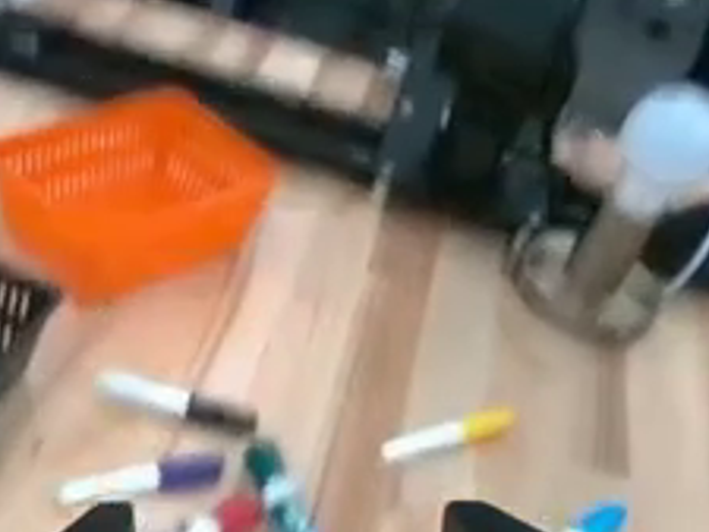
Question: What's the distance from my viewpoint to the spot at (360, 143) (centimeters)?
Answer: About 79.3 cm

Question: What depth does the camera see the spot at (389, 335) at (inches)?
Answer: About 25.0 in

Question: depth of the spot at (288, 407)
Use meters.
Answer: About 0.560 m

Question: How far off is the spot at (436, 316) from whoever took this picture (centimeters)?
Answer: About 66.3 cm

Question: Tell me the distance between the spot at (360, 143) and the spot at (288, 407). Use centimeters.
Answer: About 29.0 cm

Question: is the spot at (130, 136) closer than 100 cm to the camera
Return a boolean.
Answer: True

